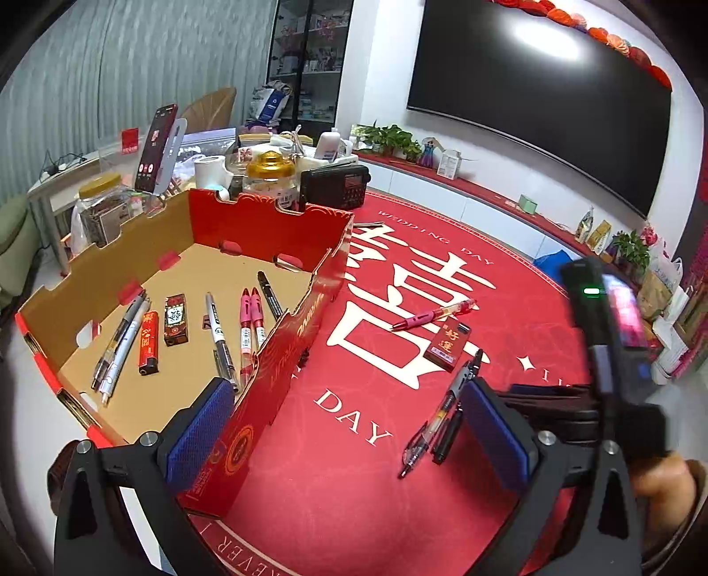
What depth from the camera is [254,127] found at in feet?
6.154

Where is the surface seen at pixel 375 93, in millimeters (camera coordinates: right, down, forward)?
(230, -1682, 1707)

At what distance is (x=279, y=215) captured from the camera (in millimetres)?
300

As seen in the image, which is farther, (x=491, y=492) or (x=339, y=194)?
(x=339, y=194)

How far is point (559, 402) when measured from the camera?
0.345 feet

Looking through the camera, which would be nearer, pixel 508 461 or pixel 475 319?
pixel 508 461

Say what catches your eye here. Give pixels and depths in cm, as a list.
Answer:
- black marker (447, 437): 18.8 cm
- silver-black pen (218, 339): 22.7 cm
- red mat (336, 479): 16.2 cm
- red cardboard box (287, 350): 17.8 cm
- red lighter (149, 342): 20.5 cm
- small dark box (176, 320): 23.1 cm

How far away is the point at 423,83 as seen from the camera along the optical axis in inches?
54.73

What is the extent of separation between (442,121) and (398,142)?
381 millimetres

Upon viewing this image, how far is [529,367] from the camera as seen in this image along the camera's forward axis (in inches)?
10.30

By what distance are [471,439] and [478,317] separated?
17.3 cm

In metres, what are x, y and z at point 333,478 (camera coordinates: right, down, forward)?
(-0.009, 0.124, 0.162)

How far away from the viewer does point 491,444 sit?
77mm

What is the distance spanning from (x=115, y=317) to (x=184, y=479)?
28.1cm

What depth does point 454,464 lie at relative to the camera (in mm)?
175

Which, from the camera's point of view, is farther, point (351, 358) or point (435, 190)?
point (435, 190)

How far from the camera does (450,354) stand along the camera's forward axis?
25.2 cm

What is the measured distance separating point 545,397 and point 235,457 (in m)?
0.190
